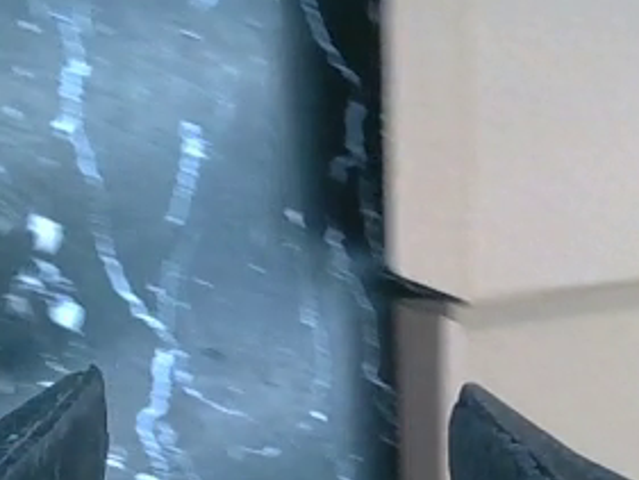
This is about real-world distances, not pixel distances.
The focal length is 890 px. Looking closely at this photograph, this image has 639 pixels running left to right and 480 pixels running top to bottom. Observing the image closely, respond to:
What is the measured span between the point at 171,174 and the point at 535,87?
0.333 feet

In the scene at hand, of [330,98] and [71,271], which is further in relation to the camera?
[330,98]

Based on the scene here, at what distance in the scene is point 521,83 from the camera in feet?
0.805

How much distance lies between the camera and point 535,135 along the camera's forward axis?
24.9cm

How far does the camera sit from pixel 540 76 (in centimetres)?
24.8

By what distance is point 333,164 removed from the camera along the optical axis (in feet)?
0.850

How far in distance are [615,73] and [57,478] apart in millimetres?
202

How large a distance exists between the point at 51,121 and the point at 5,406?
0.074m

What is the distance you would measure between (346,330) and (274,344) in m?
0.023

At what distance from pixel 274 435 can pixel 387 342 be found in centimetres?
4.5

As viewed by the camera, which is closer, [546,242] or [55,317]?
[55,317]

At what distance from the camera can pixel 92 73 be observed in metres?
0.229

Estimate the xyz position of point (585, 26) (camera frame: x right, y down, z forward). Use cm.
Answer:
(7.3, -5.9, 25.3)

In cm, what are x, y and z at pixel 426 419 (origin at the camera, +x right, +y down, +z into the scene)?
(3.1, 5.2, 25.7)

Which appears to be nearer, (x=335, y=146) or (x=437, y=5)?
(x=437, y=5)

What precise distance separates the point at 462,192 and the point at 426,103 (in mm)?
25

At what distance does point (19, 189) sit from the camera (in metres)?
0.224

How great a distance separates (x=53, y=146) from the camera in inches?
8.92

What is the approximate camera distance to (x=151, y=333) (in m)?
0.240

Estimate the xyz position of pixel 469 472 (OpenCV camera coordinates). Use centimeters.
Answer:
(2.2, 3.4, 12.9)

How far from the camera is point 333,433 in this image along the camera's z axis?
0.265 metres
